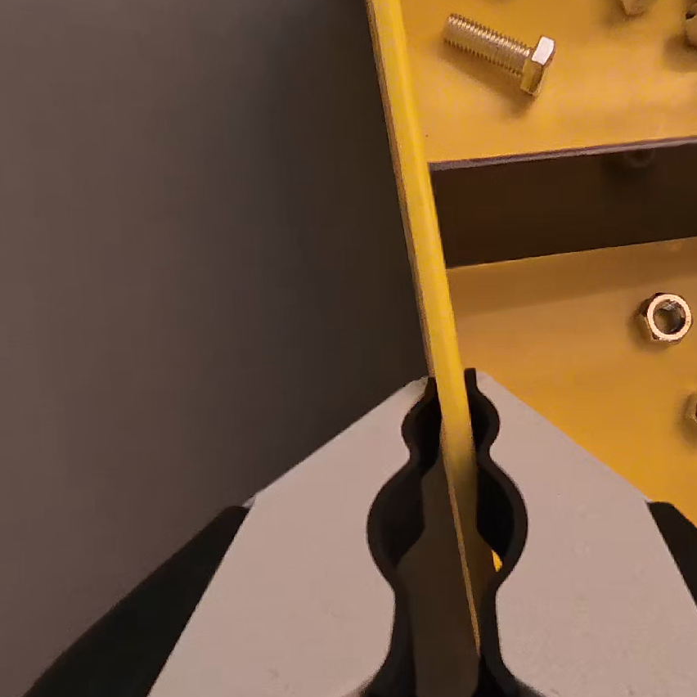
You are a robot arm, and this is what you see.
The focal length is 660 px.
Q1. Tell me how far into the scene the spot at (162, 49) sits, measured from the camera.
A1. It's about 245 millimeters away.

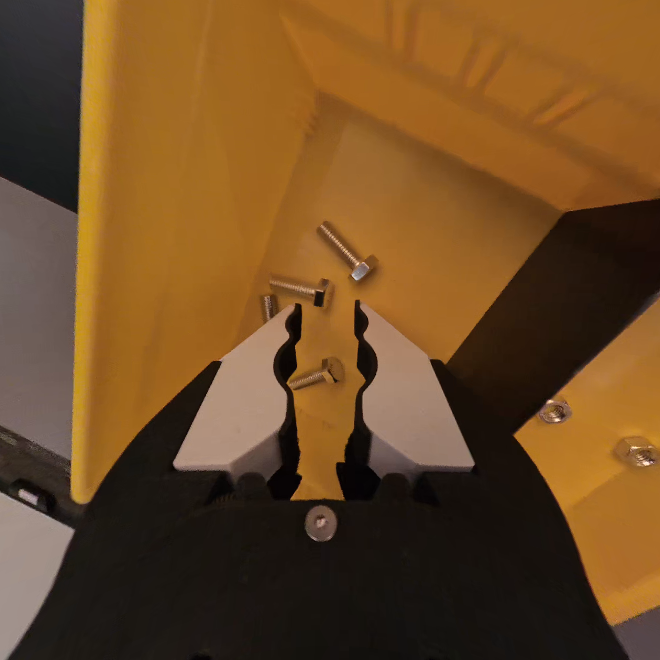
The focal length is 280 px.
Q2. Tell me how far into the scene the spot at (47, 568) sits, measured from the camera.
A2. It's about 1678 millimeters away.

